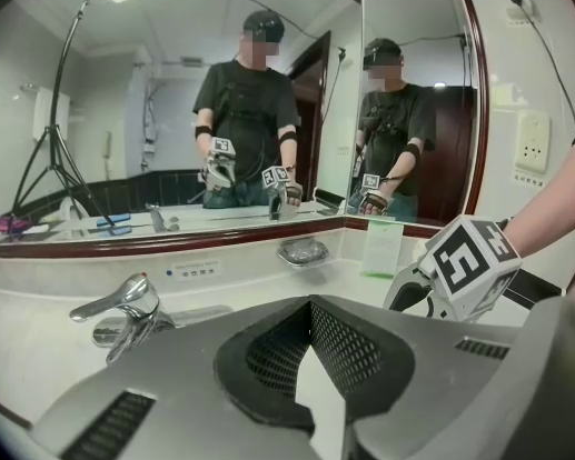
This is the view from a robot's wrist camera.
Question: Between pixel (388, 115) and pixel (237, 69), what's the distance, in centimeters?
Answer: 81.9

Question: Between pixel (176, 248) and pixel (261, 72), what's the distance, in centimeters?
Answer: 89.1

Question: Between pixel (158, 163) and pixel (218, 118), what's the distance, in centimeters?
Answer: 177.3

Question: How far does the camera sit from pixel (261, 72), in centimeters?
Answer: 63.4

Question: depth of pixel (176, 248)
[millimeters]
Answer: 292

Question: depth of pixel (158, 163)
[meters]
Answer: 1.816

